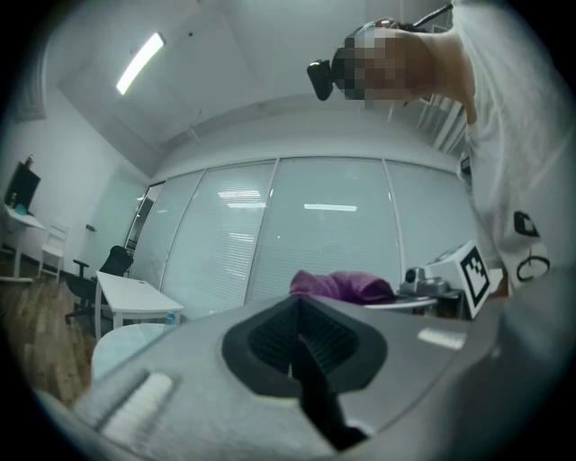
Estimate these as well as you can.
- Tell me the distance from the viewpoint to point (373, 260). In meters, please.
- 0.88 m.
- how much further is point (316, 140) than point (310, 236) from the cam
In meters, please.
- 0.39 m.
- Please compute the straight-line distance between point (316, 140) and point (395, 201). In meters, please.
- 1.10 m.
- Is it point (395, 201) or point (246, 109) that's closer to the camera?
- Point (395, 201).
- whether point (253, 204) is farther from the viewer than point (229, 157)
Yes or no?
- No.
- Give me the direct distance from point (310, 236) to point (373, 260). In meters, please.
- 0.50 m.
